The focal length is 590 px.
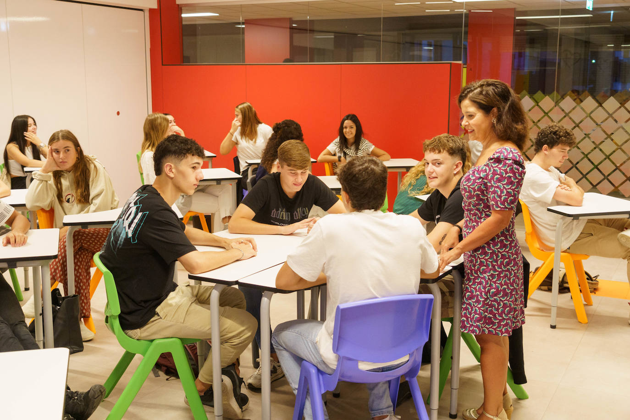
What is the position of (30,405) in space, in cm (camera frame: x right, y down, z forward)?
(-62, 43, 129)

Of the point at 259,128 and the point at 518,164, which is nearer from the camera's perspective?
the point at 518,164

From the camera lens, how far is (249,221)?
296 centimetres

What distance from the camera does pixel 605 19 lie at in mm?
6102

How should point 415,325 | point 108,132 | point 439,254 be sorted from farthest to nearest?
point 108,132
point 439,254
point 415,325

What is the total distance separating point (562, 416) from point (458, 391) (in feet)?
1.53

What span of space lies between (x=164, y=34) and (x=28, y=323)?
4.93m

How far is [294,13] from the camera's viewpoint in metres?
6.90

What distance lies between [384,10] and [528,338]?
4.26 meters

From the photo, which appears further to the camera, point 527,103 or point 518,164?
point 527,103

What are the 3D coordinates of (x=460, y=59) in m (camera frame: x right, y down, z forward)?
(1.57, -1.62, 6.38)

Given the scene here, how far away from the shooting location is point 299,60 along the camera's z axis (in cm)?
695

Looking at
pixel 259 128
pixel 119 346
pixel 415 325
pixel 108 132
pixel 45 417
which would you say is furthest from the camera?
pixel 108 132

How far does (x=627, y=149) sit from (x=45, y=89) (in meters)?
6.27

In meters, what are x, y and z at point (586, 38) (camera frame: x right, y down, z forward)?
(2.83, -1.79, 6.17)

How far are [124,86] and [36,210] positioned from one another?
161 inches

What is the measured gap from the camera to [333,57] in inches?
267

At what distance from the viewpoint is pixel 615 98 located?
6.18 metres

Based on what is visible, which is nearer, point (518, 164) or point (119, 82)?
point (518, 164)

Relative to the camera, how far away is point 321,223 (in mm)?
1892

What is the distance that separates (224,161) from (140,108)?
1.29m

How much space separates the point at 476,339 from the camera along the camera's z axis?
8.36ft

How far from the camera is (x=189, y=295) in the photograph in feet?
8.13
